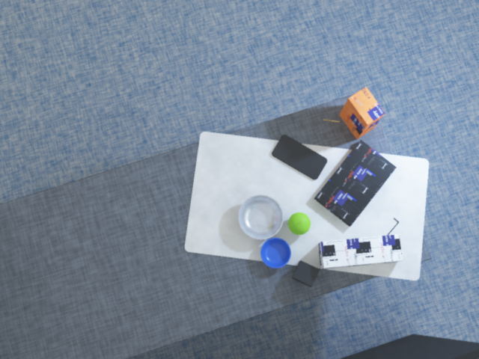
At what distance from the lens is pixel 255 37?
9.241 feet

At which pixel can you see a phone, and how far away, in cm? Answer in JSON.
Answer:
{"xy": [299, 157], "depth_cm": 210.1}

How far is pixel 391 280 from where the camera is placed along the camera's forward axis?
8.703 ft

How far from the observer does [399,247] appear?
1.994 m

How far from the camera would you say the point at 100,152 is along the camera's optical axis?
2731 mm

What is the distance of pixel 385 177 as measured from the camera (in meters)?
2.077

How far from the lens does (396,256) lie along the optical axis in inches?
78.34

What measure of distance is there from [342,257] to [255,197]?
298 mm

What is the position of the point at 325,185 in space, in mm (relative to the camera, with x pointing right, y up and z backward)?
(246, -18, -2072)

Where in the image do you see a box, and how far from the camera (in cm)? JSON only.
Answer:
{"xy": [361, 113], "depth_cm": 196.0}

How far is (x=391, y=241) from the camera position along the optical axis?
1997mm

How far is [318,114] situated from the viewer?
213.6 centimetres

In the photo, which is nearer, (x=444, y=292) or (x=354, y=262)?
(x=354, y=262)

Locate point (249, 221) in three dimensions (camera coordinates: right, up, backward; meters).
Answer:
(0.029, -0.122, -2.071)

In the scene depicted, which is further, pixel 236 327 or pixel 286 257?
pixel 236 327

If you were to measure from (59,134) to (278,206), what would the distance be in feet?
3.540

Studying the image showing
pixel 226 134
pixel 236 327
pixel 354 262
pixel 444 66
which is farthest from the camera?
pixel 444 66

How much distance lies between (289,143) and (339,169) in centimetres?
16.5

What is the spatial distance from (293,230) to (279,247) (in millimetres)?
70
